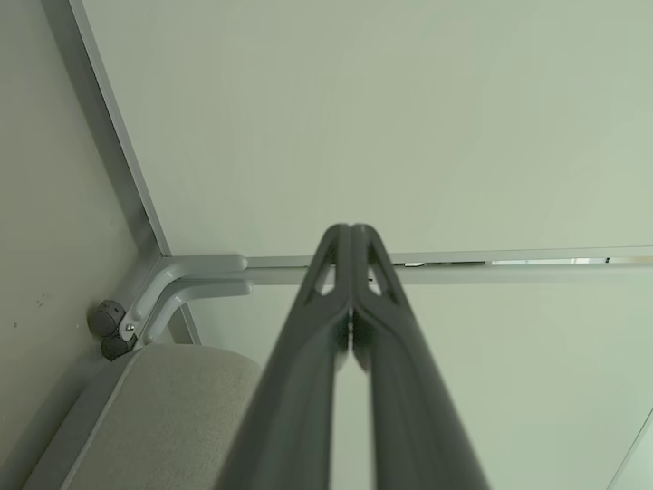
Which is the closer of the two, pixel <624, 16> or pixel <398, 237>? Of pixel <624, 16> and pixel <398, 237>, the lower depth value goes to pixel <624, 16>.
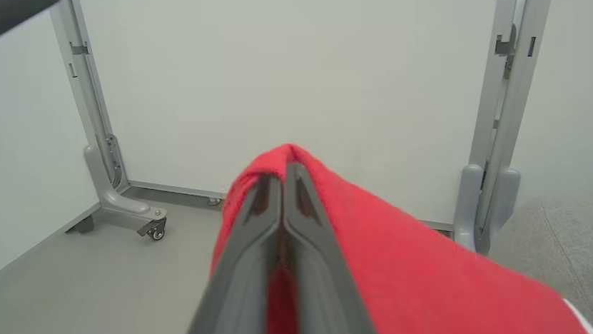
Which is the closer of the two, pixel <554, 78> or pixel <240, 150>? Of pixel <554, 78> and pixel <240, 150>, the lower depth value goes to pixel <554, 78>.
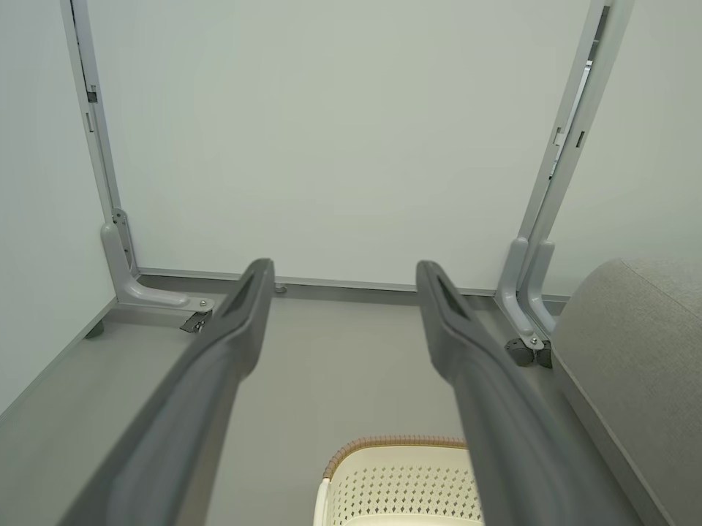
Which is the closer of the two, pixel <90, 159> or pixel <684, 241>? Of pixel <90, 159> and pixel <684, 241>, the lower depth value goes to pixel <90, 159>.
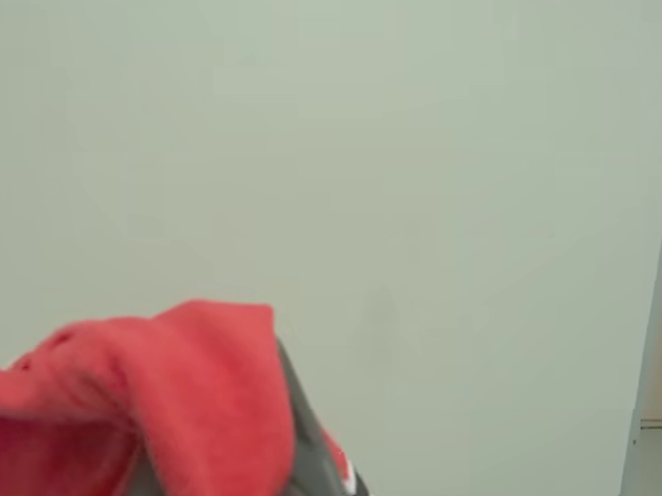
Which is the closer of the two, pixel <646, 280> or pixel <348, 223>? Of pixel <646, 280> and pixel <348, 223>, the lower depth value goes to pixel <348, 223>.
